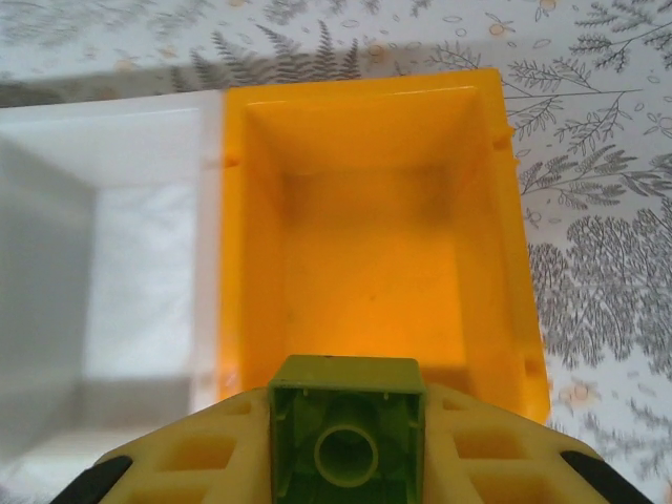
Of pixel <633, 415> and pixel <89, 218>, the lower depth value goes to pixel <633, 415>.
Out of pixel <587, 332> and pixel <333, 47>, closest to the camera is pixel <587, 332>.
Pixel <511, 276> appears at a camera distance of 15 centimetres.
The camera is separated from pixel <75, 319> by 24 centimetres.
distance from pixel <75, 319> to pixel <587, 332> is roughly 29 centimetres
